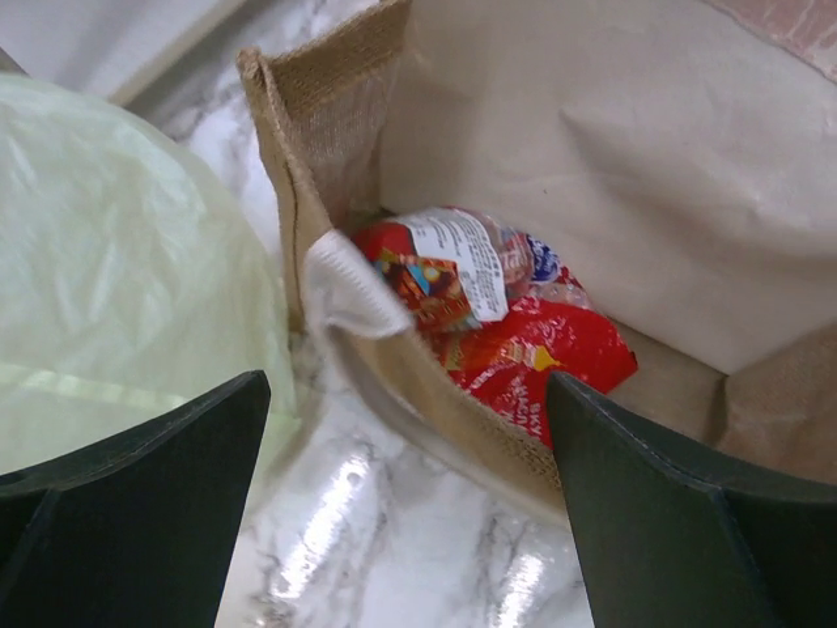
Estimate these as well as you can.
Q1. How much more forward travel do the fingers need to be level with the brown paper bag located at column 506, row 118?
A1. around 23.6 cm

Q2. How much more forward travel do the fingers need to be level with the pale green plastic bag located at column 144, row 295?
A2. around 10.4 cm

Q3. With a tolerance of 3 cm, is the gripper pointed at the brown paper bag located at column 506, row 118?
A3. no

Q4. Check whether the pale green plastic bag located at column 144, row 295 lies right of the TCP.
A4. no

